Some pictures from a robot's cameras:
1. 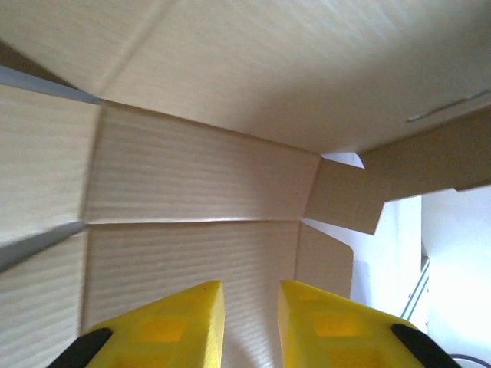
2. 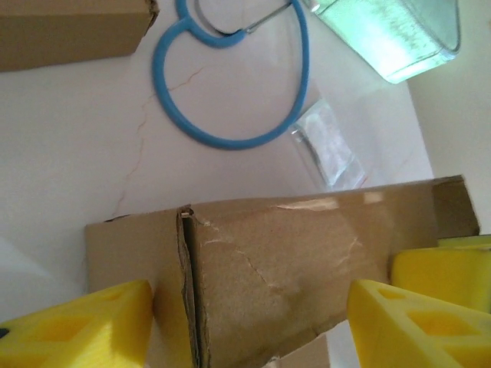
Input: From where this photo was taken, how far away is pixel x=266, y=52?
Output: 0.324 m
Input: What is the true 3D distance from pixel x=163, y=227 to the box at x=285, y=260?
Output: 0.039 m
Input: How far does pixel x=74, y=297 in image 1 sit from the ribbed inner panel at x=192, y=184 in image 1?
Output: 0.070 m
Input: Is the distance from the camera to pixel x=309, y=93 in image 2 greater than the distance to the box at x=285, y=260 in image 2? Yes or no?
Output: yes
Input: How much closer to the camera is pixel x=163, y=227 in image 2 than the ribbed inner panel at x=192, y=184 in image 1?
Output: 0.060 m
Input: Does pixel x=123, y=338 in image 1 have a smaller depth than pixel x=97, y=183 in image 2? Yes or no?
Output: yes
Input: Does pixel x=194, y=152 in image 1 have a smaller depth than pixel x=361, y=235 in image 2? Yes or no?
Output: no
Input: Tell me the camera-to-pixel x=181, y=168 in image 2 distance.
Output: 0.245 m
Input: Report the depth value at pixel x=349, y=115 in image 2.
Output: 0.400 m
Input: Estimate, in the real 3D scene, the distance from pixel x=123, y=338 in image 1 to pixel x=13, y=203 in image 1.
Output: 0.069 m
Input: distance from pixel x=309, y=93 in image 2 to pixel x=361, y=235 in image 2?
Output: 0.265 m
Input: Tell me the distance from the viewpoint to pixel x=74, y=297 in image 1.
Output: 0.114 m
